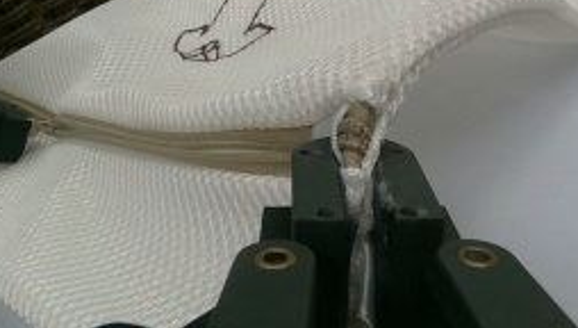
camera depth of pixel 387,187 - 8.6 cm
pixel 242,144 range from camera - 18.4 cm
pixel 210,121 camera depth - 18.9 cm
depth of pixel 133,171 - 21.0 cm
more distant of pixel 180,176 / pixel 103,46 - pixel 103,46
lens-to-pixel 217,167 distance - 19.3 cm
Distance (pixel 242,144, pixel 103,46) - 12.7 cm
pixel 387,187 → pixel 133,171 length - 14.8 cm
